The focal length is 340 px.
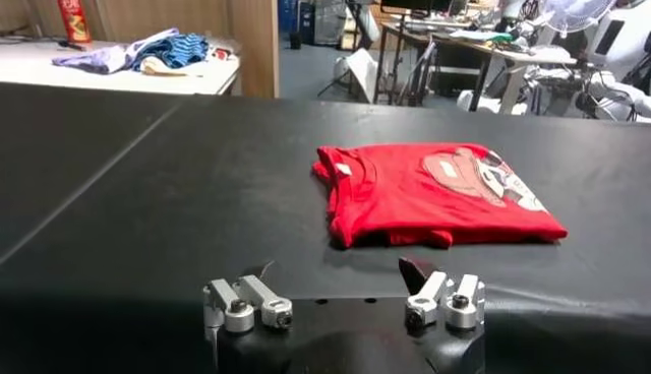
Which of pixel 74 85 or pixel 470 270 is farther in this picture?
pixel 74 85

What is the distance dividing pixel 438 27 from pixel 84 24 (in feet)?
8.081

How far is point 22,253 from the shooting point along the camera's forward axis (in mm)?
315

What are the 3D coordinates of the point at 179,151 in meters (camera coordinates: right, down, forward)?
(-0.226, -0.056, 0.514)

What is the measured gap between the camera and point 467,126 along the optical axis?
2.308ft

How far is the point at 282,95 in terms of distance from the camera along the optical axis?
3499 millimetres

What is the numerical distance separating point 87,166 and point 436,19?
383.7 centimetres

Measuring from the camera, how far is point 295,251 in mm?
347

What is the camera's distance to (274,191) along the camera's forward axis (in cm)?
43.8

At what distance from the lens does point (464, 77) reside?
3.824m

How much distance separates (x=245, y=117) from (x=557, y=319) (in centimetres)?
57.7

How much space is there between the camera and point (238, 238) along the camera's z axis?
1.170ft

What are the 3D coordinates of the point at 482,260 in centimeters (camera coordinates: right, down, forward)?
(16.7, 7.8, 35.5)

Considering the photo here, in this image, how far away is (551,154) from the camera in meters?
0.613

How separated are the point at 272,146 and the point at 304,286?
0.983 ft

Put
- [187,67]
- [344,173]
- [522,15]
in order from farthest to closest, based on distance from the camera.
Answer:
[522,15] → [187,67] → [344,173]

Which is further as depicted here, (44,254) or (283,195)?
(283,195)

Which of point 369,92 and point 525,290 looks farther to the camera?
point 369,92

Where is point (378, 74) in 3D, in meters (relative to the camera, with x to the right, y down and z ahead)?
(0.533, -1.139, 3.355)

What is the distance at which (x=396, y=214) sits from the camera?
36.7cm

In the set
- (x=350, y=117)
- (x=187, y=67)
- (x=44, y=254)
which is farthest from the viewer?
(x=187, y=67)

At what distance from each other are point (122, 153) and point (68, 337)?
0.297 m

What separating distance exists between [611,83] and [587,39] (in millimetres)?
561
